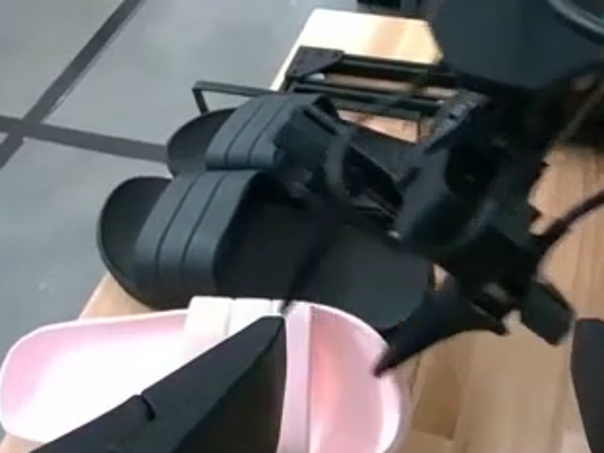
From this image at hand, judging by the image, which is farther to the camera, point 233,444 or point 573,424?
point 573,424

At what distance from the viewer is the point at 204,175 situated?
477 mm

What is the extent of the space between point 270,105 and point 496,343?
0.295m

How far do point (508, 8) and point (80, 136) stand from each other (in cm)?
212.5

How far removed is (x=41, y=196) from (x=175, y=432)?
6.993ft

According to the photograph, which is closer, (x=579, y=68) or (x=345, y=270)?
(x=579, y=68)

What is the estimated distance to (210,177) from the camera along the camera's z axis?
466 millimetres

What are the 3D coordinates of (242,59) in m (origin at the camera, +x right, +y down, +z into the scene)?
(-0.204, -0.606, 2.338)

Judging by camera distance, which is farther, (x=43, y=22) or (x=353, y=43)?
(x=43, y=22)

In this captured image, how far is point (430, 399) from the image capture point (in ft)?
1.776

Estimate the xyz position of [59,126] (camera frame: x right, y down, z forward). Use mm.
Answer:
(-807, -335, 2245)

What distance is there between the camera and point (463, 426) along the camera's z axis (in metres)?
0.521

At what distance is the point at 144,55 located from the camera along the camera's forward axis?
7.991 ft

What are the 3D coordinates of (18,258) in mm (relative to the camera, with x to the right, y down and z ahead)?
(-798, 93, 1904)

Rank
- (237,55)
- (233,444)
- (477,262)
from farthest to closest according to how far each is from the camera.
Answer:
(237,55), (477,262), (233,444)

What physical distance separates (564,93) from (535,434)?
14.00 inches

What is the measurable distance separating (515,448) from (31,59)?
2.472 metres

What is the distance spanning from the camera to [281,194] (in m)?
0.470

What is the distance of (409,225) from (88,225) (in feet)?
5.770

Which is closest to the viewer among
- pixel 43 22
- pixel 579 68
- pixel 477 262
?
pixel 579 68

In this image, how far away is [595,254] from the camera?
0.604 m

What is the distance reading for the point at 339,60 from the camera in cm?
82.0

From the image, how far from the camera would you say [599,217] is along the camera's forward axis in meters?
0.631
